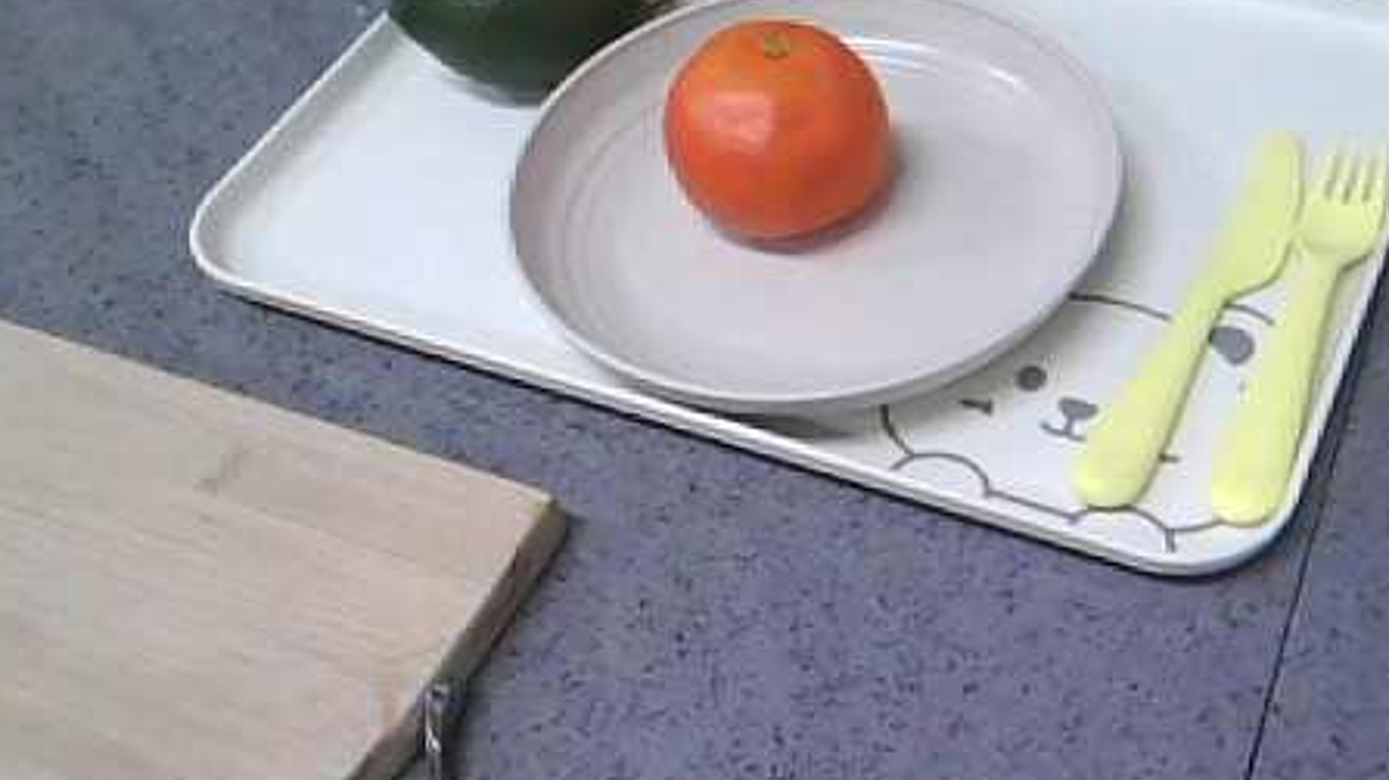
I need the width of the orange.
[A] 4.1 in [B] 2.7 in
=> B
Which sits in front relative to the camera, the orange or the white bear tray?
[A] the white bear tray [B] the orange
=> B
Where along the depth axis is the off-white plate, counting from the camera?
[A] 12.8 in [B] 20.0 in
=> B
